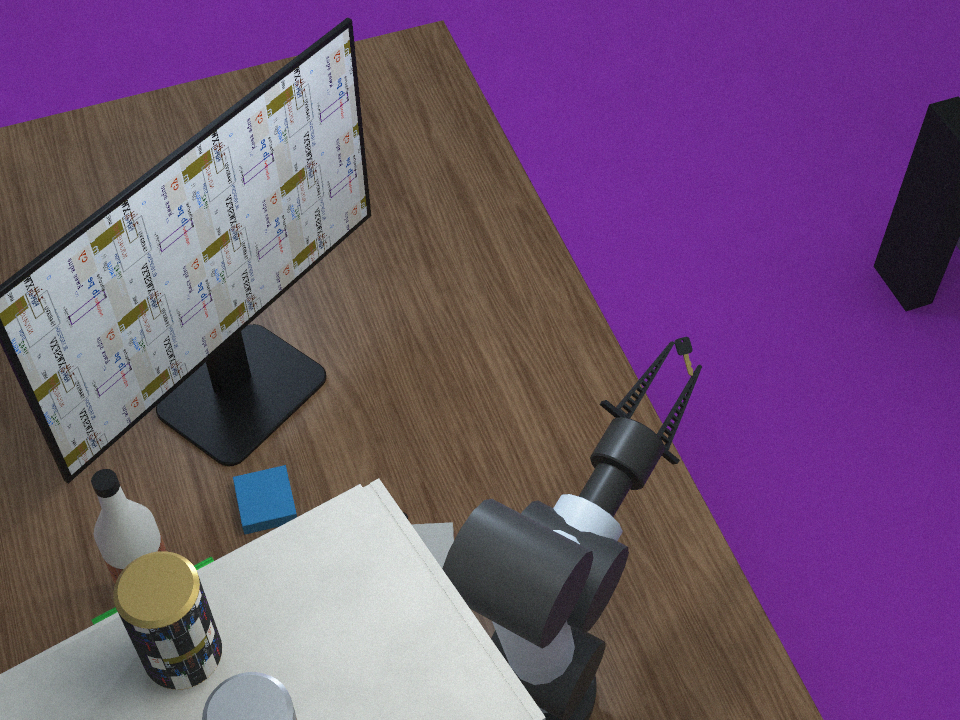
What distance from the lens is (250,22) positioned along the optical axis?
3939mm

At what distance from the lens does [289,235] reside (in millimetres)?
1941

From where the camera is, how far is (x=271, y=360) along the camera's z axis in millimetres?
2094

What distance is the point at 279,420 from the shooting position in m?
2.03

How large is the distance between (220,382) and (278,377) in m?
0.10

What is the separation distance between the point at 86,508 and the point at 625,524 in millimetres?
762

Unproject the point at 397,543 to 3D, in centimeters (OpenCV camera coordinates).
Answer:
(-7.3, 16.3, 121.9)

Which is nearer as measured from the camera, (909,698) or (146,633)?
(146,633)

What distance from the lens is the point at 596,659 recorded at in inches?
66.28

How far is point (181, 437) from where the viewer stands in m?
2.02

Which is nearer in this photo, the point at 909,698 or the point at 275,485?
the point at 275,485

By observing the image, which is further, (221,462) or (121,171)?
(121,171)

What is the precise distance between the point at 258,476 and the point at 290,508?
7.2 centimetres

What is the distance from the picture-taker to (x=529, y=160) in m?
3.60

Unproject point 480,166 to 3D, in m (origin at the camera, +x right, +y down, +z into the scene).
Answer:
(0.001, -0.331, 2.353)

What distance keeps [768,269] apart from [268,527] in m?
1.82

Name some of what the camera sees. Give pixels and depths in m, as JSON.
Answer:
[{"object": "box", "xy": [264, 499], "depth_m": 1.930}, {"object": "monitor", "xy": [196, 274], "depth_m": 1.807}]

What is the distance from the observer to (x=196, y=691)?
44.75 inches
